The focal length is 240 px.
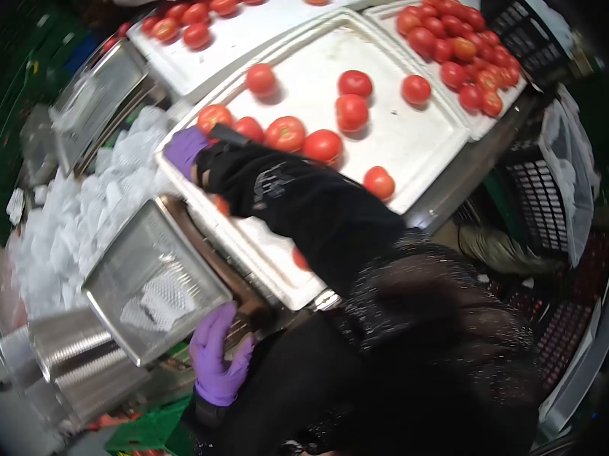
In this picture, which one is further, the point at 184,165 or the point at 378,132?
the point at 378,132

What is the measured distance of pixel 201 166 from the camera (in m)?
0.296

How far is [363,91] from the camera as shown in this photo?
1.261ft

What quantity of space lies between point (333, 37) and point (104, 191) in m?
0.656

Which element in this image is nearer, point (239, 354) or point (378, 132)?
point (239, 354)

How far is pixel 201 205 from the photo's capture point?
1.369 feet

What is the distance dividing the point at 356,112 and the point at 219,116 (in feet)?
0.819

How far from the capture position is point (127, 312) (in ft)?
1.038

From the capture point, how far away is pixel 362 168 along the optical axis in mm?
439

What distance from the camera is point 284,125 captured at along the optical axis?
0.391 m

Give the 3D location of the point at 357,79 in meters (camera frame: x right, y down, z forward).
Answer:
(0.109, -0.288, 0.380)

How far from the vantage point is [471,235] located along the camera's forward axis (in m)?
1.126

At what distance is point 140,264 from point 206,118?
307 mm

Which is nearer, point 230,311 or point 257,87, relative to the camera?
point 230,311

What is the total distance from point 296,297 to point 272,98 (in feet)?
1.290

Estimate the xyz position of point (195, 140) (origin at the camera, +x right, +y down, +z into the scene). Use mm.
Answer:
(-170, -140, 323)

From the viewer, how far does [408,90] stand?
0.409 m

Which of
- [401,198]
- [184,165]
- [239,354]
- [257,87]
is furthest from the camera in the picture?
[401,198]

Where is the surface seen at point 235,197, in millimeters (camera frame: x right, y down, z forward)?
(-86, -39, 282)

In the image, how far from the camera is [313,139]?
39.1 centimetres

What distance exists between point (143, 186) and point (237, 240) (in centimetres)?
24.5

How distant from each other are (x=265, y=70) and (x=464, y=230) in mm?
1382

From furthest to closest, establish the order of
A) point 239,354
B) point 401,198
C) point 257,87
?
point 401,198, point 257,87, point 239,354
